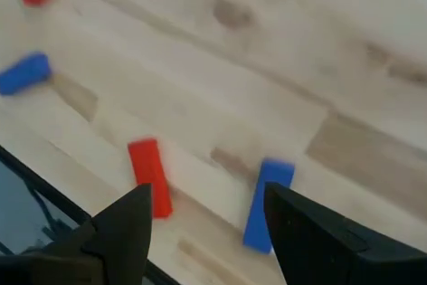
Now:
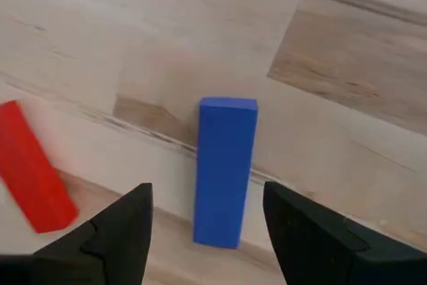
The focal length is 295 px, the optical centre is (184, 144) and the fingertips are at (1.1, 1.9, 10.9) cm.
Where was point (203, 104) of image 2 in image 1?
[263, 161]
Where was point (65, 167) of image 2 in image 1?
[174, 182]
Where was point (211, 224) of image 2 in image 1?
[255, 235]
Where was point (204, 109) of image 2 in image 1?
[264, 165]
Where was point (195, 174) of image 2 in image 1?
[251, 201]
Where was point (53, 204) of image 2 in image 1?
[162, 202]
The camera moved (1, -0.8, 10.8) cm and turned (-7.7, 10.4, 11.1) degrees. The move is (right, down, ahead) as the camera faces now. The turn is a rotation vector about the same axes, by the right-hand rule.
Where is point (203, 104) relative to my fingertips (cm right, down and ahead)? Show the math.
Match in image 1: (263, 161)
Lens distortion: small
Corrected for the turn = (263, 161) rotated by (7.7, -10.4, -11.1) degrees = (206, 111)
Disparity in y = 111 - 104 = 7 px, too small to triangulate
Depth by eye ≈ 12.5 cm
Right of the camera = (x - centre x) · depth / focal length = (203 - 184) · 12.5 / 295 = 0.8 cm
Down from the camera = (y - centre y) · depth / focal length = (104 - 144) · 12.5 / 295 = -1.7 cm
Offset = (right, down, depth) - fingertips = (0.8, -1.7, 12.5) - (1.1, 1.9, 10.9) = (-0.3, -3.6, 1.6) cm
Between the fingers? no
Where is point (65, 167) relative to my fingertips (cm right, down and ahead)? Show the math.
Match in image 1: (174, 182)
Lens distortion: small
Corrected for the turn = (174, 182) rotated by (7.7, -10.4, -11.1) degrees = (124, 149)
Disparity in x = 124 - 65 = 59 px
Pixels from centre = 124 - 184 = -60 px
Depth = (focal length · move right - pixels from centre · move ahead) / disparity = (295 · 1 - (-60) · 10.8) / 59 = (295 - (-648)) / 59 = 943 / 59 = 16.0 cm
Right of the camera = (x - centre x) · depth / focal length = (65 - 184) · 16.0 / 295 = -6.5 cm
Down from the camera = (y - centre y) · depth / focal length = (167 - 144) · 16.0 / 295 = 1.2 cm
Offset = (right, down, depth) - fingertips = (-6.5, 1.2, 16.0) - (1.1, 1.9, 10.9) = (-7.6, -0.7, 5.1) cm
Between the fingers? no
